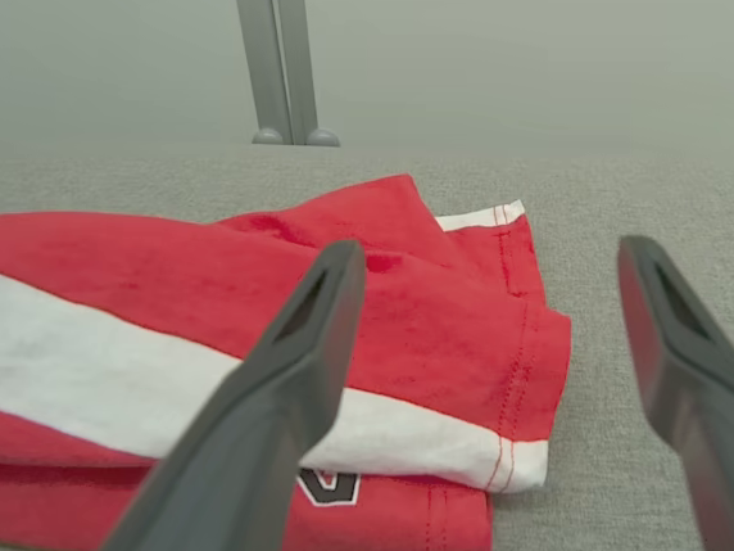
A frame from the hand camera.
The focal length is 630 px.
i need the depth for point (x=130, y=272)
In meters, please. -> 0.235 meters
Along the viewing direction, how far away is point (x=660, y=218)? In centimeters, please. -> 34.9 centimeters
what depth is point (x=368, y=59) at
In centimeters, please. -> 72.6 centimeters
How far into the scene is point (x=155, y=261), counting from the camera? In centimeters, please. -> 23.8 centimeters
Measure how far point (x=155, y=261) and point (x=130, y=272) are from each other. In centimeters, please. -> 0.9 centimeters
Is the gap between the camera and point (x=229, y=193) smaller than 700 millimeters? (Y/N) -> Y
